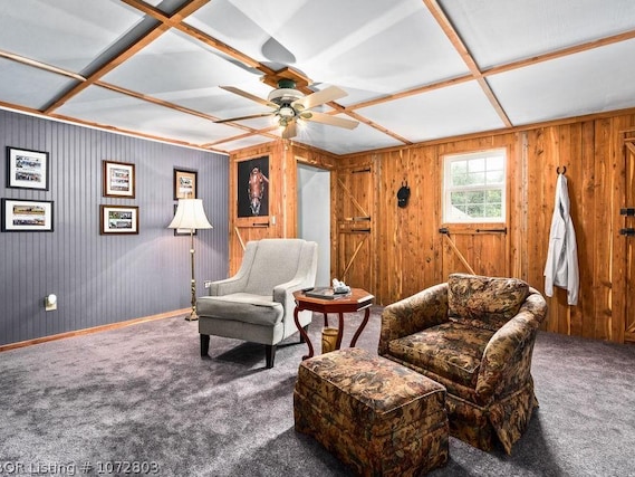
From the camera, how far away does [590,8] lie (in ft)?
6.46

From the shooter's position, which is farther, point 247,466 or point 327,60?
point 327,60

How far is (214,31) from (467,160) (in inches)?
145

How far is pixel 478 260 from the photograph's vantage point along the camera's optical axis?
15.0ft

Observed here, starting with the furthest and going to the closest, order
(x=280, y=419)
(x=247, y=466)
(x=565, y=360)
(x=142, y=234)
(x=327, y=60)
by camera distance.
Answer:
(x=142, y=234)
(x=565, y=360)
(x=327, y=60)
(x=280, y=419)
(x=247, y=466)

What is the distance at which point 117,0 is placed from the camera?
1.89 metres

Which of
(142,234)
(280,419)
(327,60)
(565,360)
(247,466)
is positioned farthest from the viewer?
(142,234)

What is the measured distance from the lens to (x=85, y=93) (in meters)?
3.11

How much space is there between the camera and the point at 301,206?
6767 mm

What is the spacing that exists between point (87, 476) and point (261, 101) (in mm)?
2744

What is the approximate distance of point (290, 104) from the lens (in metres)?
2.78

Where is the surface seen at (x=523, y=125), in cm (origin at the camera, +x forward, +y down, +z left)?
(417, -133, -243)

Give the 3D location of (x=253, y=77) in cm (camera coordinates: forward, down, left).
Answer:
(284, -130, 51)

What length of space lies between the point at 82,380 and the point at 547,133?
5221mm

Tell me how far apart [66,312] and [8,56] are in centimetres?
258

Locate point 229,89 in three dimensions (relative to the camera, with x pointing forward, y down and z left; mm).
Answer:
(2538, -1073, 637)

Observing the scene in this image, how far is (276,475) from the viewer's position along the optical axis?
1660 mm

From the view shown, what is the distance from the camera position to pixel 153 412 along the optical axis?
2209 millimetres

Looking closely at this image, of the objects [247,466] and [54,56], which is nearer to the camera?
[247,466]

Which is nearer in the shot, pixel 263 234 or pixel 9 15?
pixel 9 15

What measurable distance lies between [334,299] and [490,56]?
2.09m

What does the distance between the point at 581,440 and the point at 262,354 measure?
2329mm

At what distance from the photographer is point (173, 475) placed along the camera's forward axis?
1661 millimetres
